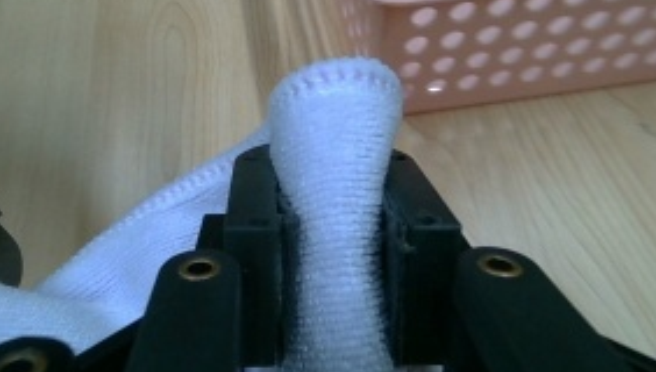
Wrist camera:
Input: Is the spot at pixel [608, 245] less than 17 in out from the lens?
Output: yep
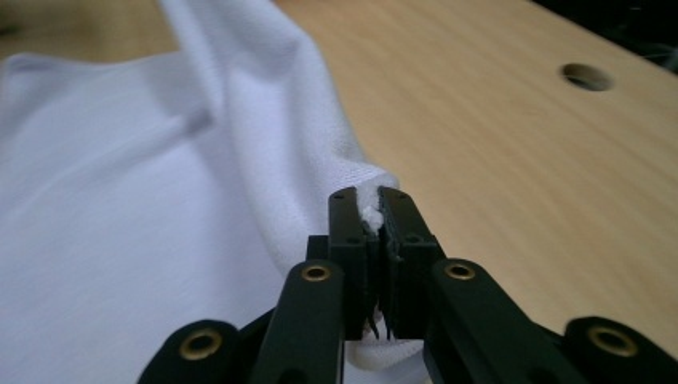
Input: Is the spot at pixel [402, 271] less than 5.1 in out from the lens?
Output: yep
